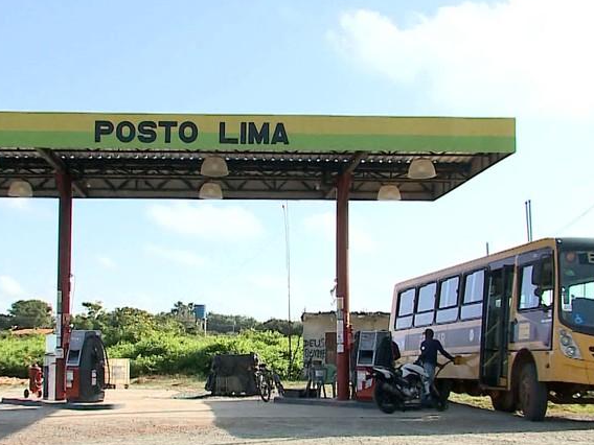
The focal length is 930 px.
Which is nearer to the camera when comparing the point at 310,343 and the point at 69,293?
the point at 69,293

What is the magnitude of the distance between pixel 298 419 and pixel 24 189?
9.63 metres

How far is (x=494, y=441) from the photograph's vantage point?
40.7ft

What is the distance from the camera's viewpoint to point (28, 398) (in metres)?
20.4

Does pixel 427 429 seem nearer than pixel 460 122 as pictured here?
Yes

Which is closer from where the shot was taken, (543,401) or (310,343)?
(543,401)

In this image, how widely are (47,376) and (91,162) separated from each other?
4770 mm

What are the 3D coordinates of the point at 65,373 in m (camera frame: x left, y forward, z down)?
(4.79, 19.01, 3.12)

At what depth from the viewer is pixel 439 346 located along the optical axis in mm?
18612

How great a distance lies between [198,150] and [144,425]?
5881mm

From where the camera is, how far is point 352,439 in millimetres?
12618

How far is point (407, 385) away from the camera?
17.7 metres

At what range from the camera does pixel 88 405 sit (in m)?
18.3

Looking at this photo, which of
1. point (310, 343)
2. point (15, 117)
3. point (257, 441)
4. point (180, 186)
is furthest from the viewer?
point (310, 343)

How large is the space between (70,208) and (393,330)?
9.62 metres

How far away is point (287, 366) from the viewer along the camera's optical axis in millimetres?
37838

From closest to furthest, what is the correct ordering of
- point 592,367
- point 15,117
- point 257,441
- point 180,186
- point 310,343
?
point 257,441 → point 592,367 → point 15,117 → point 180,186 → point 310,343

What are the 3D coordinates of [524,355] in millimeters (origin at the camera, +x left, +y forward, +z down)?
(-4069, 16658, 2387)

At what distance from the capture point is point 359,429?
46.2 ft

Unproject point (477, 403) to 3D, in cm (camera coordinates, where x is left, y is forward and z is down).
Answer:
(-441, 2270, 444)

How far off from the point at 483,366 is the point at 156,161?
27.3 feet

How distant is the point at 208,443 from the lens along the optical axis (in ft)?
40.0

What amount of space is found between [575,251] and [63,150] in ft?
33.0
